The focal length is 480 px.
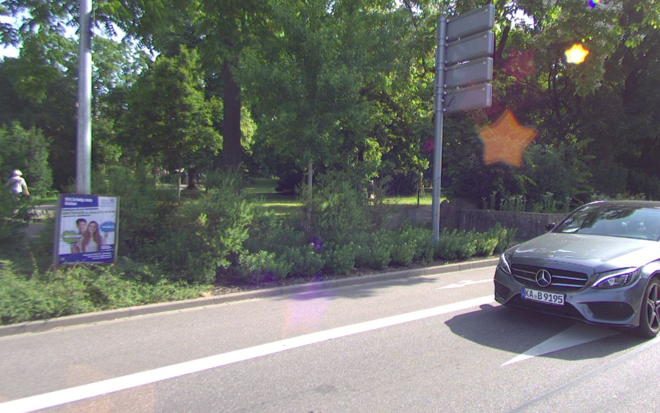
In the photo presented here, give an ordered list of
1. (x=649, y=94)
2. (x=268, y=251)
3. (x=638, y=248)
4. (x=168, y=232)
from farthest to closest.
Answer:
(x=649, y=94), (x=168, y=232), (x=268, y=251), (x=638, y=248)

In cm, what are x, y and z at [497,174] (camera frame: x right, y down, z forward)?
(533, -97, 1469)

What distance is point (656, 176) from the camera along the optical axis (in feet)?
69.7

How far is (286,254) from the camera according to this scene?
25.4ft

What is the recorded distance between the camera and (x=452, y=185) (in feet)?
50.4

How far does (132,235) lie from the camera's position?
29.7 ft

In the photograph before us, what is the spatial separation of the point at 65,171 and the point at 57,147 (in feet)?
5.69

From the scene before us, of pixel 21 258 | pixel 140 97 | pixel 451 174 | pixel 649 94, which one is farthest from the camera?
pixel 140 97

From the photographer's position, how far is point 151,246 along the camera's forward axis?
7.58 meters

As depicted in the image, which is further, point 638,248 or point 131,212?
point 131,212

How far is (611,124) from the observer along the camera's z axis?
1819cm

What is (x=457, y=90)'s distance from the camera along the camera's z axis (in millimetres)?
11027

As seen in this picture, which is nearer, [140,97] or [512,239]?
[512,239]

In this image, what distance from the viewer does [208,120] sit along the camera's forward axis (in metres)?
29.2

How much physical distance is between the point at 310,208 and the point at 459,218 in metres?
7.63

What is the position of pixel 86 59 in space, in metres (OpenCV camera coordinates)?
(-3.12, -1.83, 6.37)

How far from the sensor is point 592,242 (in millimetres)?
5325

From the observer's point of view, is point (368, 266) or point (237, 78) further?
point (237, 78)

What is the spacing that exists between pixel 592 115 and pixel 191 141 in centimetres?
2259

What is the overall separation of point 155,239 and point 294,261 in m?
2.77

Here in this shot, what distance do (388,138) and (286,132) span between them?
17170 mm

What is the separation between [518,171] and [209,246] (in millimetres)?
10771

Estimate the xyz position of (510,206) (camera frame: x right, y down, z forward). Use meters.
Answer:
(5.45, -0.02, 13.96)
